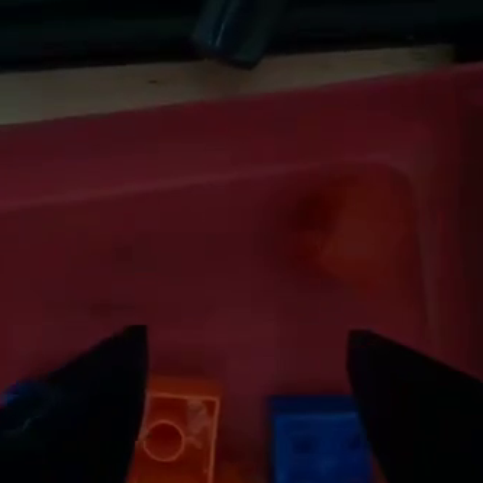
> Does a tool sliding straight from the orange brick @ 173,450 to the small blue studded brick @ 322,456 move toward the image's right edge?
Yes.
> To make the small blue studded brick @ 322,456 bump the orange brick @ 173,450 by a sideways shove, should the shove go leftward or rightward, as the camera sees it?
Leftward.
